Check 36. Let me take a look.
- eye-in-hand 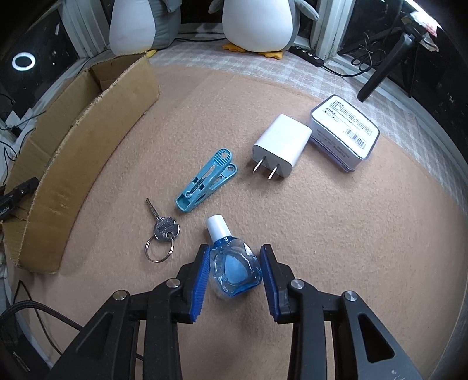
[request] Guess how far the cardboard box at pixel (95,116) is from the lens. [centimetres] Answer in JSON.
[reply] {"estimate_cm": 11.0}
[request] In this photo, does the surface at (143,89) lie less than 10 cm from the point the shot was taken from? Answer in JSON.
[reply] {"estimate": false}
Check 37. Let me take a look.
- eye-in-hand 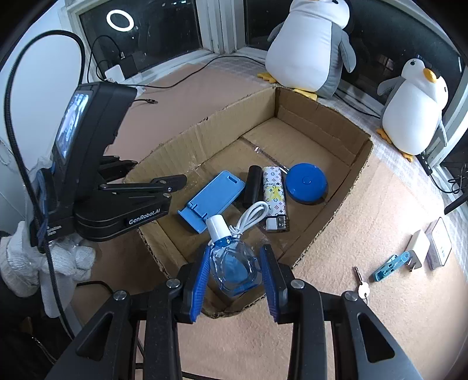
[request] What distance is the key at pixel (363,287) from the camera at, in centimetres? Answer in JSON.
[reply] {"estimate_cm": 15.4}
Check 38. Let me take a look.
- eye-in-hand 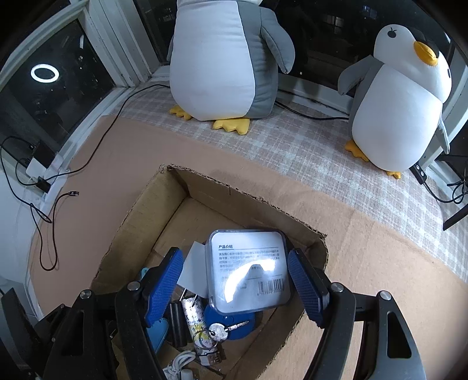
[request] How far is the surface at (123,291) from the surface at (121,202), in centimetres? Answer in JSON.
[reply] {"estimate_cm": 21.4}
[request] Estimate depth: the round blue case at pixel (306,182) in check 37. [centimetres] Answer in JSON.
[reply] {"estimate_cm": 19.5}
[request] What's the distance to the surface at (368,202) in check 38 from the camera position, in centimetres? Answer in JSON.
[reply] {"estimate_cm": 18.8}
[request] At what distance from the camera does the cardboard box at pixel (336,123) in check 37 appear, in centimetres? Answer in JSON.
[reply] {"estimate_cm": 20.0}
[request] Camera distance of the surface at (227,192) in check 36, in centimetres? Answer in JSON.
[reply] {"estimate_cm": 14.4}
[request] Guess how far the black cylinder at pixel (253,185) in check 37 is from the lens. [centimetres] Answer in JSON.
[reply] {"estimate_cm": 20.1}
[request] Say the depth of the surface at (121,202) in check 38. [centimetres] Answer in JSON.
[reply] {"estimate_cm": 23.6}
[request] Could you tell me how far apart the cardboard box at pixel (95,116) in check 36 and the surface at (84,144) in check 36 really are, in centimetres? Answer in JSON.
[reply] {"estimate_cm": 2.7}
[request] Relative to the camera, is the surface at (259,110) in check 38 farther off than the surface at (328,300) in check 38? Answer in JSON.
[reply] {"estimate": true}
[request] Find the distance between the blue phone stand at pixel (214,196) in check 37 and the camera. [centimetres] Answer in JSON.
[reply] {"estimate_cm": 20.3}
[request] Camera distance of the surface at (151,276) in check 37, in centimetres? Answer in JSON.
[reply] {"estimate_cm": 17.7}
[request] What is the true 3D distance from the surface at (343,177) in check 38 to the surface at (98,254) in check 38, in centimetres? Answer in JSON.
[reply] {"estimate_cm": 36.8}
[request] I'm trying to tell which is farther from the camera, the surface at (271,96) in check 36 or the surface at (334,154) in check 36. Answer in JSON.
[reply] {"estimate": "surface at (271,96) in check 36"}
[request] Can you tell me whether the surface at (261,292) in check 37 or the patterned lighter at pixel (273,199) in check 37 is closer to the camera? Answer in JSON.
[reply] {"estimate": "surface at (261,292) in check 37"}
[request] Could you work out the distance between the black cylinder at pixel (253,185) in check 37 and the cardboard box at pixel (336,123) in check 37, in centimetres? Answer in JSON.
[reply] {"estimate_cm": 14.8}
